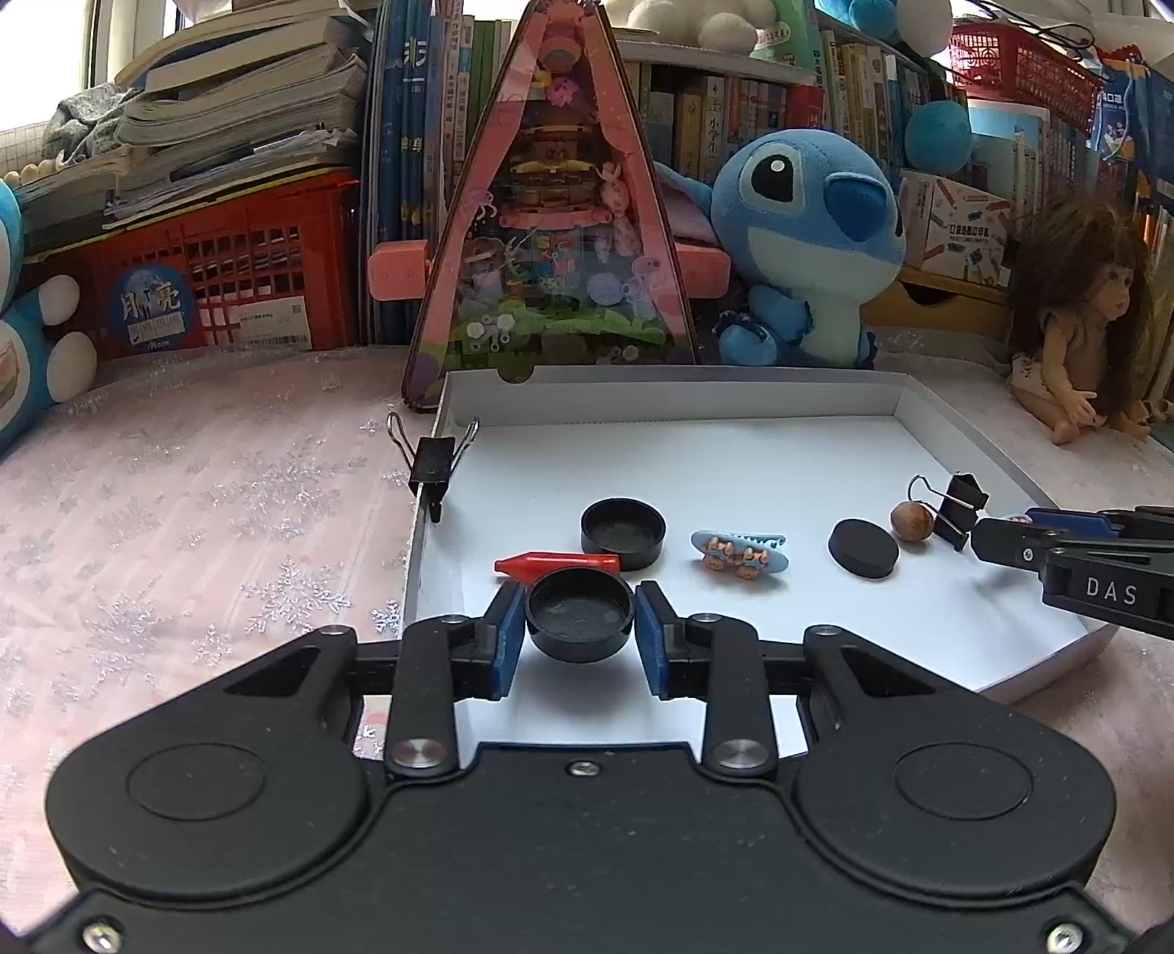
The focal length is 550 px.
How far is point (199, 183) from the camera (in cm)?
27.4
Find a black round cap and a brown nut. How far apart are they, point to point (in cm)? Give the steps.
Black round cap: pixel (579, 615), depth ≈ 16.4 cm
Brown nut: pixel (912, 521), depth ≈ 22.4 cm
Offset in the image plane ≈ 15.7 cm
Depth offset = 22.4 - 16.4 = 6.0 cm
Distance = sqrt(offset in the image plane^2 + depth offset^2) = sqrt(15.7^2 + 6.0^2) = 16.8 cm
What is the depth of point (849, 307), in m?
0.322
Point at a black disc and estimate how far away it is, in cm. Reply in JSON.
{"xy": [863, 547], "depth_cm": 21.7}
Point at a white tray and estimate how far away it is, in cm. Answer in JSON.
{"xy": [660, 396], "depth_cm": 30.8}
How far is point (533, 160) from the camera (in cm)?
27.1
